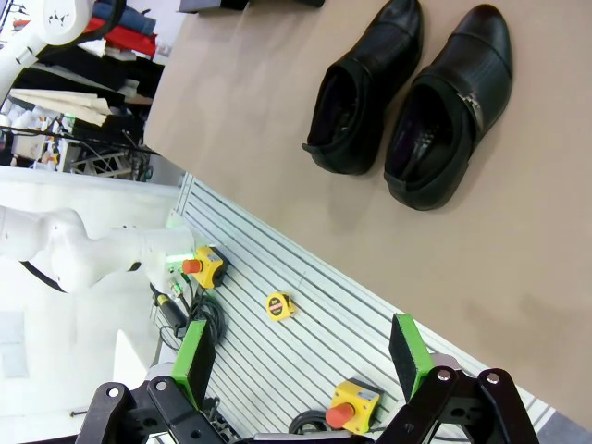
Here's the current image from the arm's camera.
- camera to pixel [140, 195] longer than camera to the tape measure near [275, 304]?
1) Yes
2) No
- 1
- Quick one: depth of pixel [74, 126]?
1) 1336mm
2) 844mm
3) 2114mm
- 3
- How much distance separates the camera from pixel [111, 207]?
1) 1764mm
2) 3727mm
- 1
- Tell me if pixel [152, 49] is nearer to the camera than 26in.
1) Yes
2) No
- 2
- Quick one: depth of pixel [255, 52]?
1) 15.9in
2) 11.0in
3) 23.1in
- 3
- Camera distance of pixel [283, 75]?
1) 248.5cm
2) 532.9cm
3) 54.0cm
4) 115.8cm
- 3
